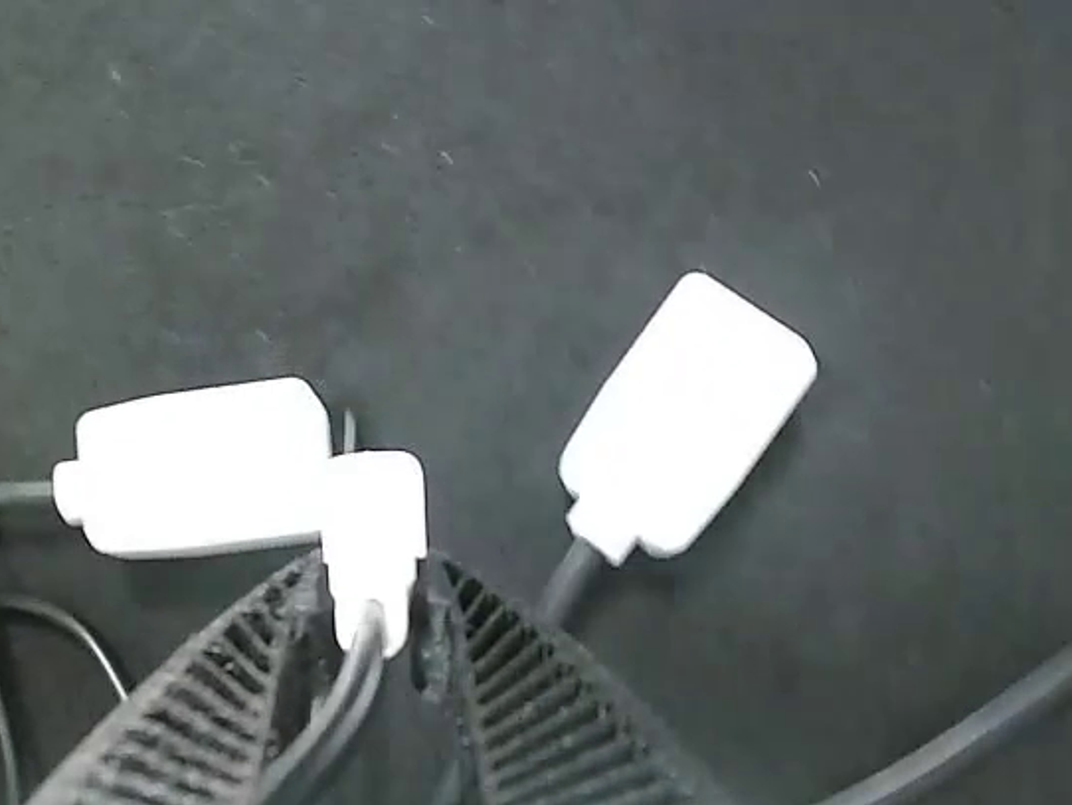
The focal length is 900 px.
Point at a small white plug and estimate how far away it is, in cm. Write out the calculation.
Position in the image: (376, 489)
Edge pixels: (323, 553), (426, 553)
Span in the image = 426 - 323 = 103 px
True span: about 1.5 cm
Depth = focal length * true span / span in the image = 900 * 1.5 / 103 = 13.1 cm
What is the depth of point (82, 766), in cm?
8.9
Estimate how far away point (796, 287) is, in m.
0.20
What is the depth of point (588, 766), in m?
0.09
